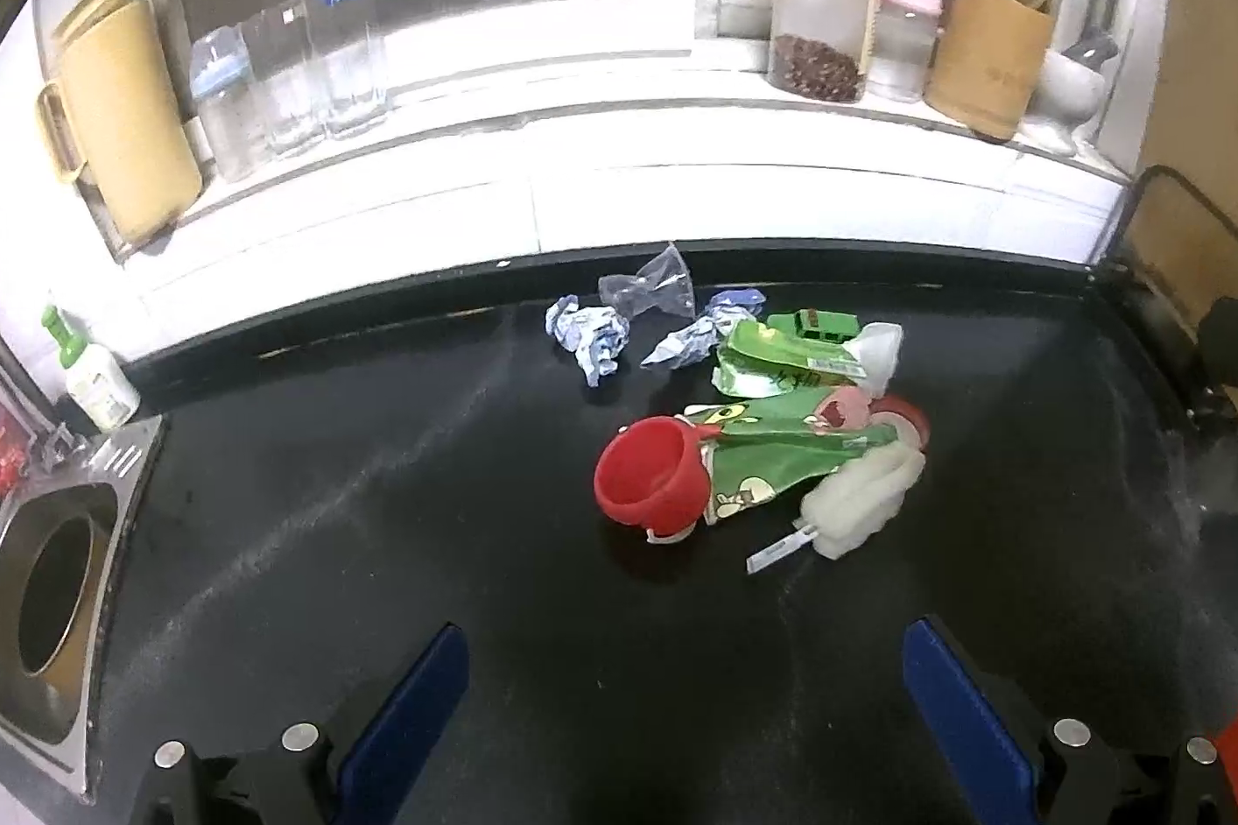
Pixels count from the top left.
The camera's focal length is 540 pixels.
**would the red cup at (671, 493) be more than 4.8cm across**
yes

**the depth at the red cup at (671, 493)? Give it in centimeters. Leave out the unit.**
28.4

